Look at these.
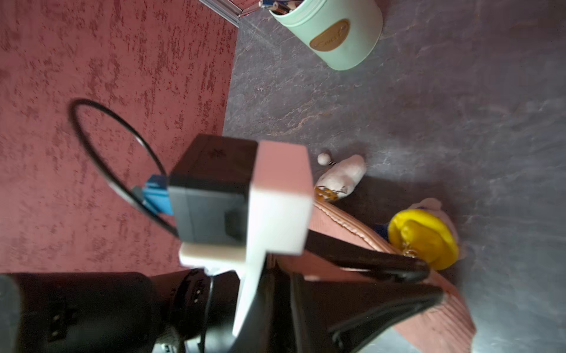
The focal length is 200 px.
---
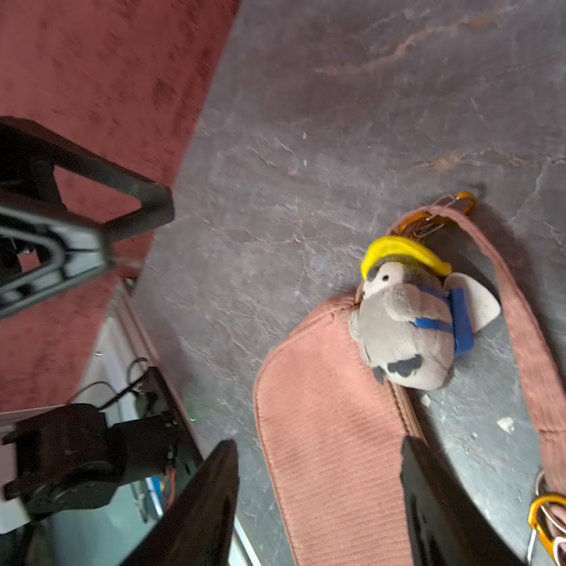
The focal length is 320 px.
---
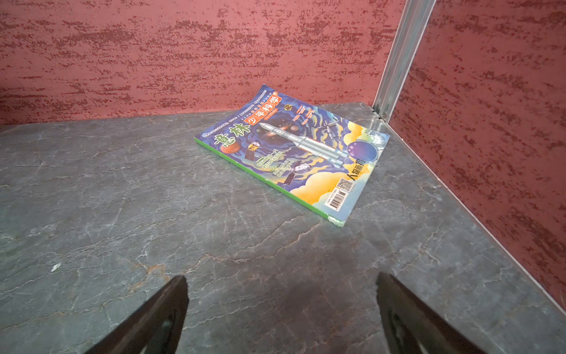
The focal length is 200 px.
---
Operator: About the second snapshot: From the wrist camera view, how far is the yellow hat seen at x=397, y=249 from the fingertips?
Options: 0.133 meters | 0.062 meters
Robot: 0.133 meters
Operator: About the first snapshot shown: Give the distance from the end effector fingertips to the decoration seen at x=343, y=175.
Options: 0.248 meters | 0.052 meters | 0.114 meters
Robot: 0.248 meters
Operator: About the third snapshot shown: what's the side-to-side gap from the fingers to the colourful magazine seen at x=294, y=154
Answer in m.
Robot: 0.020 meters right
